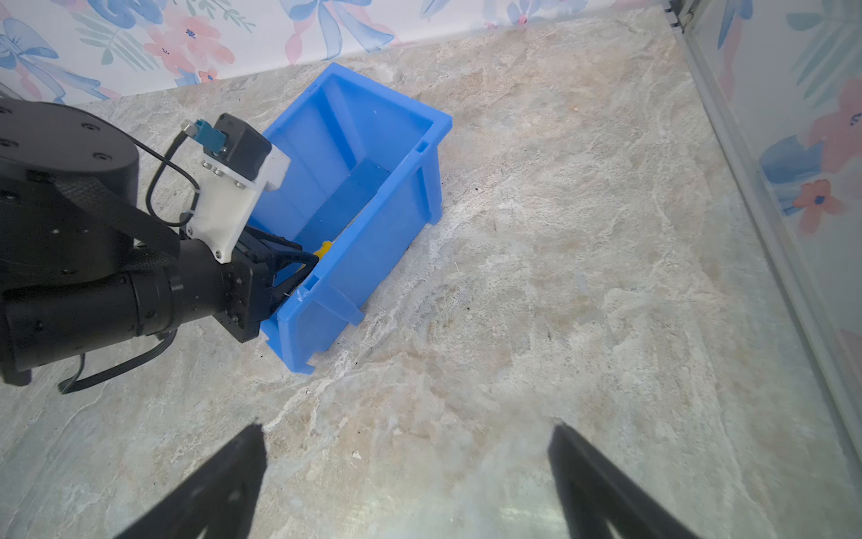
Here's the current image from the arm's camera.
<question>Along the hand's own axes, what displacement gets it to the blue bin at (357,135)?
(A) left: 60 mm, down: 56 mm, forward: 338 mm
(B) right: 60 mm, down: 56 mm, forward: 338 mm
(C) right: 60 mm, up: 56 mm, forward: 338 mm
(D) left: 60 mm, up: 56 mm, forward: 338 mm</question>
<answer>D</answer>
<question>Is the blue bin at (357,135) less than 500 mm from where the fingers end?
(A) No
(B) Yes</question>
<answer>B</answer>
